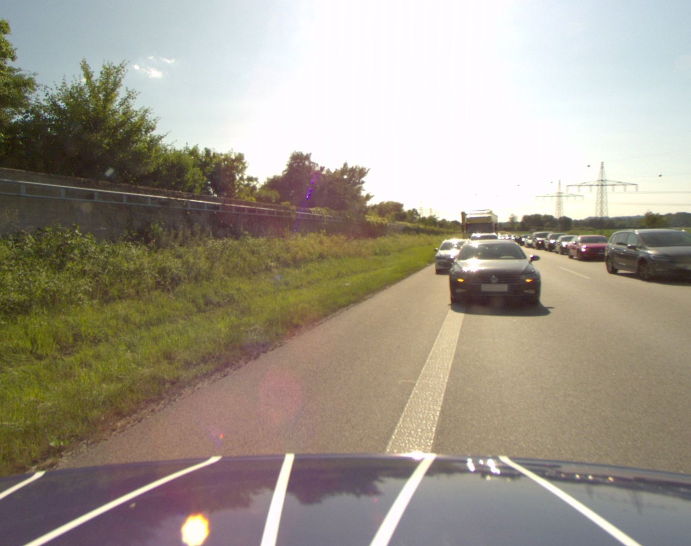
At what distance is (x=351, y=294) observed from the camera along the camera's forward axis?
11.8 metres

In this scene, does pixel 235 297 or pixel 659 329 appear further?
pixel 235 297

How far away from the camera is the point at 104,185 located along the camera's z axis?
10.3m

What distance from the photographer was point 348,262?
21.2m

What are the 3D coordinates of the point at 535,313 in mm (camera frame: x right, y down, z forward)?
(3770, 813, 9234)

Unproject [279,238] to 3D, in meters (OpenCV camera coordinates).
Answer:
(-2.98, -1.48, 17.71)

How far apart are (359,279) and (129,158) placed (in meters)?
9.43

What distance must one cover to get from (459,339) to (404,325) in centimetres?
116

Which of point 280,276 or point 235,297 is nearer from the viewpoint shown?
point 235,297

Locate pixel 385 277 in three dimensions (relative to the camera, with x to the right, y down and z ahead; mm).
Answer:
(1400, 171, 16902)

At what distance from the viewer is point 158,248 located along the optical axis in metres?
10.3

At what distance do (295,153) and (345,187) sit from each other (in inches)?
177

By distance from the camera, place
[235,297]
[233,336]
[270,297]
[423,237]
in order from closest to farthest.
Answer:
[233,336]
[235,297]
[270,297]
[423,237]

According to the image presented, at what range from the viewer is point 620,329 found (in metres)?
7.91

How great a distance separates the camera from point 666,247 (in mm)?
15464

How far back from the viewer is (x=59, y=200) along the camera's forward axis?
24.9 feet

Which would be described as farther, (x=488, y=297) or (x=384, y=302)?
(x=384, y=302)

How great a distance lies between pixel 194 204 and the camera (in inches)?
486

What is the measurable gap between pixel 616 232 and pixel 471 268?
91807 mm

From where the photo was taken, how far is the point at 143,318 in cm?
764

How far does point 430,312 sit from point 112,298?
263 inches

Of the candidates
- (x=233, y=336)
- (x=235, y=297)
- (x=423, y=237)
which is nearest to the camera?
(x=233, y=336)

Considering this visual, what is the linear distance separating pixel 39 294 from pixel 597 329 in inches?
372
